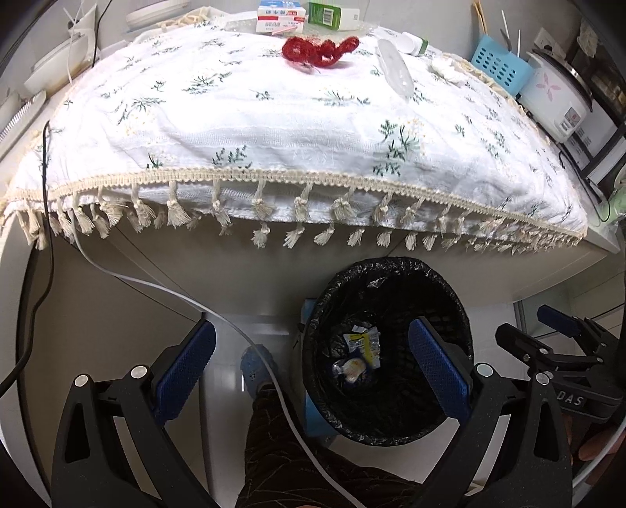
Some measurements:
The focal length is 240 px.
1. Give me the range from the camera to the spot at (301, 268). Answer in inches. Number only.
15.4
2. Distance from camera to the counter near (313, 129): does it exceed 10 inches? Reply YES or NO.
NO
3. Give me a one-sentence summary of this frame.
Black gripper arms with blue pads are over a lined trash bin on the floor, beside a table with a tasseled floral cloth and assorted items on it.
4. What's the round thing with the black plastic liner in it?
A trash bin
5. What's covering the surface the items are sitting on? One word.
Tablecloth
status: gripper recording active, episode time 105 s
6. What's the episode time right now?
105 s
